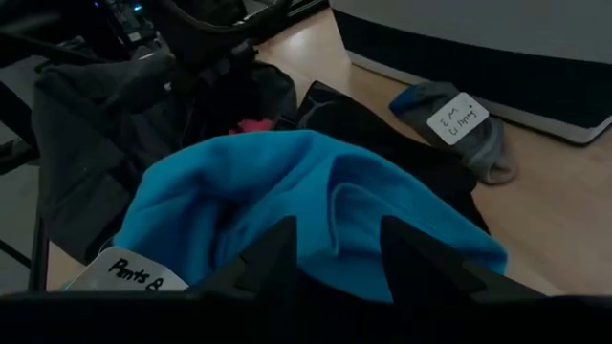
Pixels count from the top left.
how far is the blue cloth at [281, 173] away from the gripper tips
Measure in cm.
about 6 centimeters
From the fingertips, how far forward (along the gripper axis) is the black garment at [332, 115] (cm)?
about 14 centimeters
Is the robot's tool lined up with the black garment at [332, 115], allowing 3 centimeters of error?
yes
